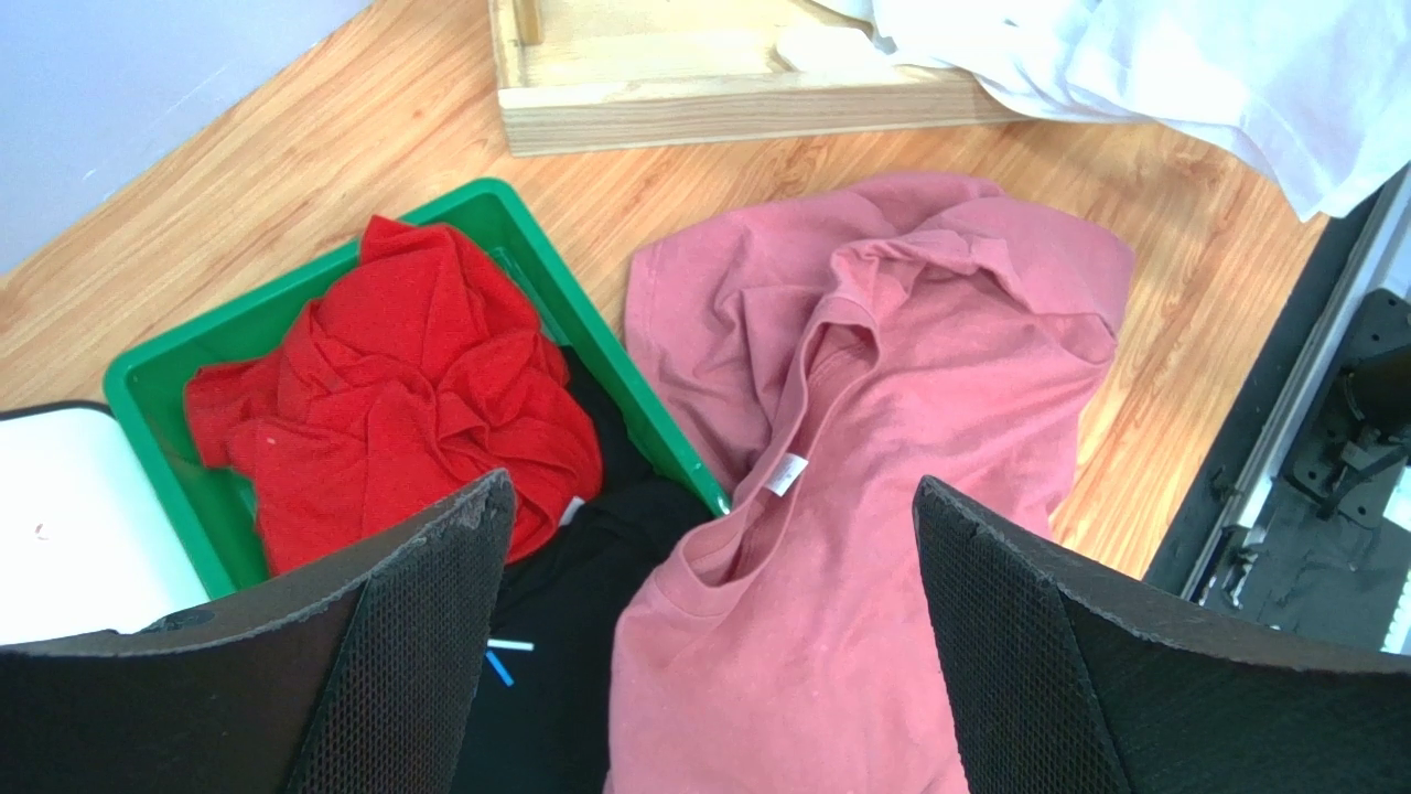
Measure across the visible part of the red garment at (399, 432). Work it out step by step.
Physical size ≈ 19.8 cm
Edge pixels: (265, 550), (536, 313)
Size in pixels = √((536 − 265)² + (550 − 313)²) = 360 px
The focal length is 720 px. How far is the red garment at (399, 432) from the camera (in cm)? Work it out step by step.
Distance = focal length × physical size ÷ size in pixels = 720 × 19.8 ÷ 360 = 39.6 cm
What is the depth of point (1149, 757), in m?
0.07
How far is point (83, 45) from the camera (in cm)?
41.4
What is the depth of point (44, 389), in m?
0.44
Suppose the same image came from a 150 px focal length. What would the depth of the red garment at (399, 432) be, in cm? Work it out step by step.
Distance = focal length × physical size ÷ size in pixels = 150 × 19.8 ÷ 360 = 8.2 cm
